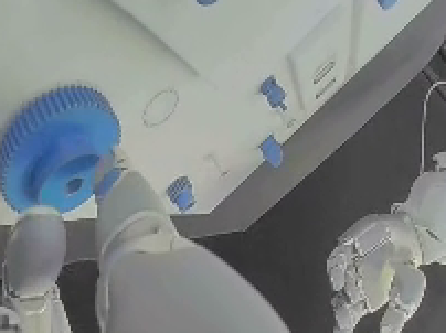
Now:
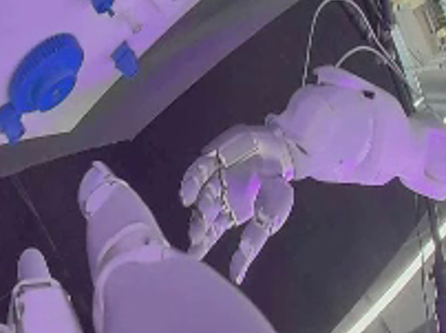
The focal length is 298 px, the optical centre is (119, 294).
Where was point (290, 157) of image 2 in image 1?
[418, 243]
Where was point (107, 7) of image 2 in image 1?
[279, 102]
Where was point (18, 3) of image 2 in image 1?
[220, 90]
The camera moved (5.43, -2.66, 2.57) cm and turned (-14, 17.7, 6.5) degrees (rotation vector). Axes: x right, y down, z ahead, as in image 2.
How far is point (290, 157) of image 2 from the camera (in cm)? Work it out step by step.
Match in image 1: (418, 243)
Lens distortion: too large to triangulate
Estimated depth ~ 27.1 cm
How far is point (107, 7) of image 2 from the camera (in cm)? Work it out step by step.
Match in image 1: (279, 102)
Lens distortion: too large to triangulate
Estimated depth ~ 15.0 cm
